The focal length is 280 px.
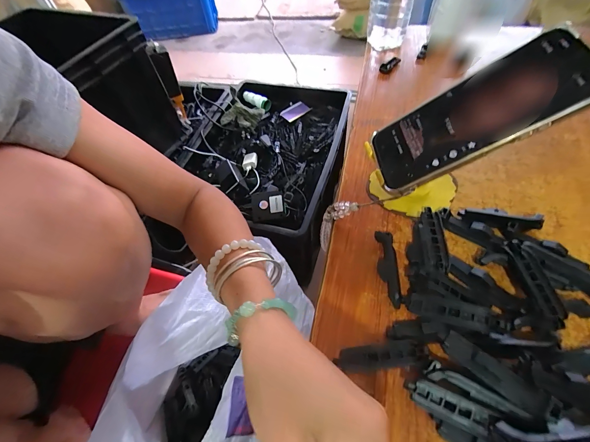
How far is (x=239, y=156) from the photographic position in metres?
0.88

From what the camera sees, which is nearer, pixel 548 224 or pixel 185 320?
pixel 548 224

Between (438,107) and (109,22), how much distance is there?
759 mm

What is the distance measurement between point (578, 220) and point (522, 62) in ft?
0.58

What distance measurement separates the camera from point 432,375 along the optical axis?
0.689 ft

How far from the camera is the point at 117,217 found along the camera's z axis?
0.621ft

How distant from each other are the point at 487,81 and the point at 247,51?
188.1 cm

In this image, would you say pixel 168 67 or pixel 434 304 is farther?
pixel 168 67

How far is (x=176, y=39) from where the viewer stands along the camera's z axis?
204.6 centimetres

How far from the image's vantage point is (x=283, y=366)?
0.15 meters

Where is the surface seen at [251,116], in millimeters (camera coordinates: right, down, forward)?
(-142, -343, 927)

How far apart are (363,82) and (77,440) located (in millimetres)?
625

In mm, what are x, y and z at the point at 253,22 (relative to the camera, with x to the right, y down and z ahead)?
(-301, -1445, 2057)

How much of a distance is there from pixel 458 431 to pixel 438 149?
21.8 cm

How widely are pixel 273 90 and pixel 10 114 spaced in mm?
954

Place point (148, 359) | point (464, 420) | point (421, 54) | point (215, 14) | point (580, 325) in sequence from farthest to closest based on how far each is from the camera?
point (215, 14)
point (421, 54)
point (148, 359)
point (580, 325)
point (464, 420)

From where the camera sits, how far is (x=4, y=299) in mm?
172

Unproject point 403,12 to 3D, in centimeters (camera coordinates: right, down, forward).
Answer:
(17.9, -34.3, 46.6)

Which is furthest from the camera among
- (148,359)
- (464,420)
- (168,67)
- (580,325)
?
(168,67)

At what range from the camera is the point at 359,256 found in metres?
0.29

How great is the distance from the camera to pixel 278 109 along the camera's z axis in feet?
3.39

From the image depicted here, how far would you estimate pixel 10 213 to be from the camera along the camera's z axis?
14.5 centimetres

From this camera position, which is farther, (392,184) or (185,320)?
(185,320)
